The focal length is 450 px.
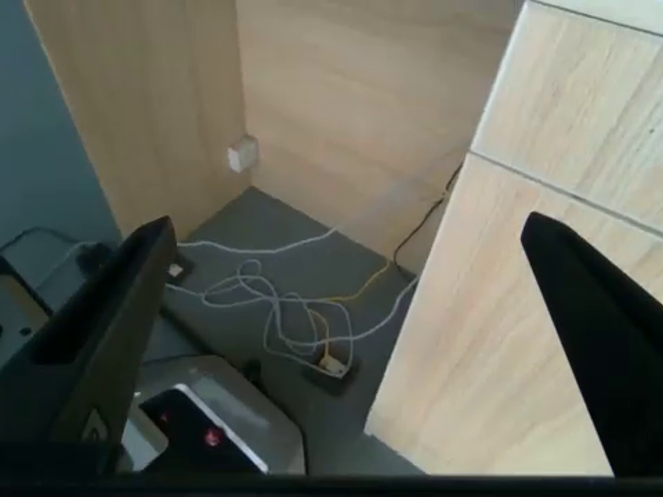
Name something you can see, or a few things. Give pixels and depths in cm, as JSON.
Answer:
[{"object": "cabinet doors", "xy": [486, 304], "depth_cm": 54.5}]

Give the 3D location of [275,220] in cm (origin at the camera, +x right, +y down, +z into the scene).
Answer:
(-18.2, -8.8, 147.6)

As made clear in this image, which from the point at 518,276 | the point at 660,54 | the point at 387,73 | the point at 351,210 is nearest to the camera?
the point at 660,54

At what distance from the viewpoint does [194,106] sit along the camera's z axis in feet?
3.84

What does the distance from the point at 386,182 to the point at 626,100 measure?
2.888 feet

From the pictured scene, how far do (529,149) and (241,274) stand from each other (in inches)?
42.42

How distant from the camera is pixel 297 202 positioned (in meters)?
1.48

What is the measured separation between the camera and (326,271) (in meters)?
1.36

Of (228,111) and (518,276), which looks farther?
(228,111)

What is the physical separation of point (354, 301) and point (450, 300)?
0.73 meters

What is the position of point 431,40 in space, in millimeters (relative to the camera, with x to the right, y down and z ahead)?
(195, -406, 896)

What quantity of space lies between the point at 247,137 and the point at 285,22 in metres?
0.41

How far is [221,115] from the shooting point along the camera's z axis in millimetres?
1264

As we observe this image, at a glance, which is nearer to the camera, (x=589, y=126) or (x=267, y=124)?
(x=589, y=126)

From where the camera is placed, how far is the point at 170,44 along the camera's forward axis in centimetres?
101.7

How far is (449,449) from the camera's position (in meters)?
0.85

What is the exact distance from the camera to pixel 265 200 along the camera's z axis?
1523mm

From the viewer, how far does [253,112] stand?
1.32 meters
